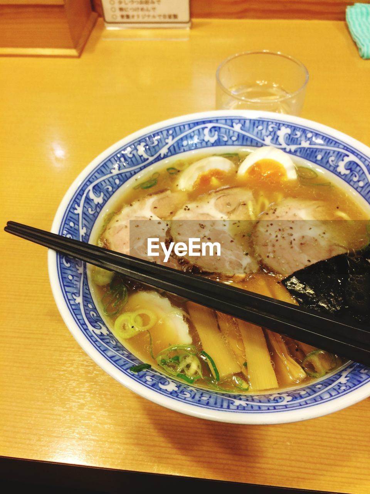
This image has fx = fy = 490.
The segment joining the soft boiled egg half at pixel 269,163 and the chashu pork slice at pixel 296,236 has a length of 6.0 cm.
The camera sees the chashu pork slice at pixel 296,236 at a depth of 32.8 cm.
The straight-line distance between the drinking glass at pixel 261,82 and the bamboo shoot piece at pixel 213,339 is 27.1 cm.
